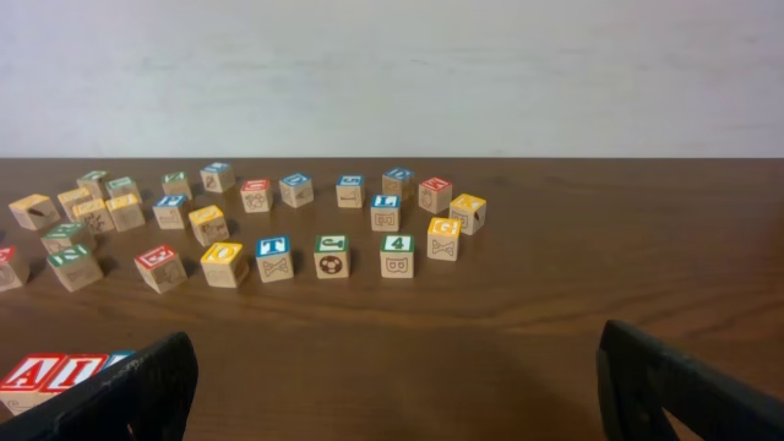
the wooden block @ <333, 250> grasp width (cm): 3.2
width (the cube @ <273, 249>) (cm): 3.1
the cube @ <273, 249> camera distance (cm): 37.0
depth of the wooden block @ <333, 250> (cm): 36.7
